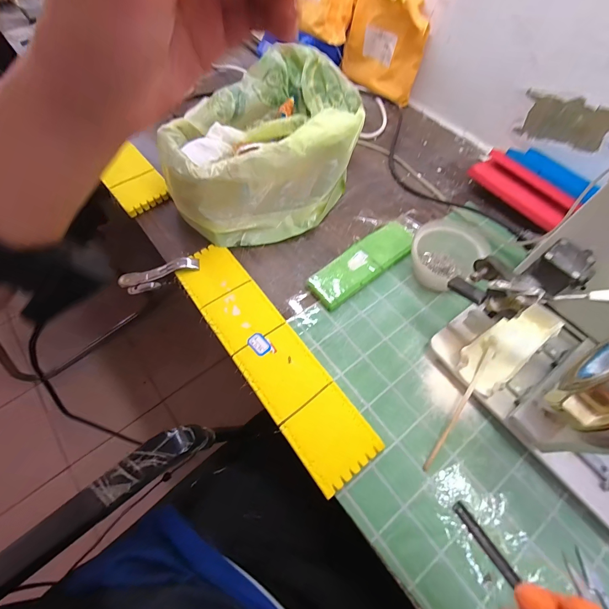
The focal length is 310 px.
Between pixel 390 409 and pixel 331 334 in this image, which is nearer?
pixel 390 409

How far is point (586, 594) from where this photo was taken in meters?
0.28

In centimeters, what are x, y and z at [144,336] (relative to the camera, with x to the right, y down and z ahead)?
(-56.7, 11.4, 109.9)

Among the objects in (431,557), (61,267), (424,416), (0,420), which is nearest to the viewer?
(61,267)

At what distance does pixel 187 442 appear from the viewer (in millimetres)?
386

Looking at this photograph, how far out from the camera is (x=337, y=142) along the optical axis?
44.4 centimetres

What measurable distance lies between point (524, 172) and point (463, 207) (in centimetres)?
9.5

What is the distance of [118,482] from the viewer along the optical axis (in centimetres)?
35.8

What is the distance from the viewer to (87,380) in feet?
3.39

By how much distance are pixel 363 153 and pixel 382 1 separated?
0.25 m

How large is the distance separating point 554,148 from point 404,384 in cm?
47.2

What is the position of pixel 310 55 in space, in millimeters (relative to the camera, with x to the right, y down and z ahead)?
(10, -373, 466)

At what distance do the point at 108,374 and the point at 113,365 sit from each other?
1.24 inches

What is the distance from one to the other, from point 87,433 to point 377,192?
1124 millimetres

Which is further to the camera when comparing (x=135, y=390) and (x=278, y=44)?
(x=135, y=390)

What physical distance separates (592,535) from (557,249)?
290mm

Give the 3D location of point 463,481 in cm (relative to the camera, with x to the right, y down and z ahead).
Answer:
(16.7, 18.7, 32.7)

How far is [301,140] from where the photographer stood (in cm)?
42.5

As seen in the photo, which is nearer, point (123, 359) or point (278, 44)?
point (278, 44)

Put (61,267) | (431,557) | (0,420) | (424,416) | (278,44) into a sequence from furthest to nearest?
(0,420), (278,44), (424,416), (431,557), (61,267)

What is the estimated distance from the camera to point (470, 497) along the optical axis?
321mm

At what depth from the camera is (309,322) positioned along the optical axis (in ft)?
1.36

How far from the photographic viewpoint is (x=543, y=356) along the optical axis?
37.2 centimetres
